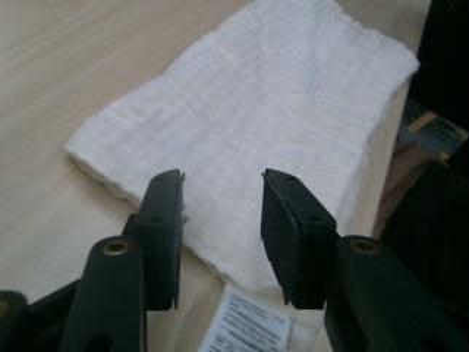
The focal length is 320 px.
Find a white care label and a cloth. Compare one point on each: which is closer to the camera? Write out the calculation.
White care label: at (249, 327), depth ≈ 13.5 cm
Cloth: at (270, 99), depth ≈ 21.6 cm
Comparison: 13.5 < 21.6
Closer to the camera: white care label
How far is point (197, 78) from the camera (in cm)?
20.3
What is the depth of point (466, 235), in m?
0.237
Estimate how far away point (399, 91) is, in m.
0.269
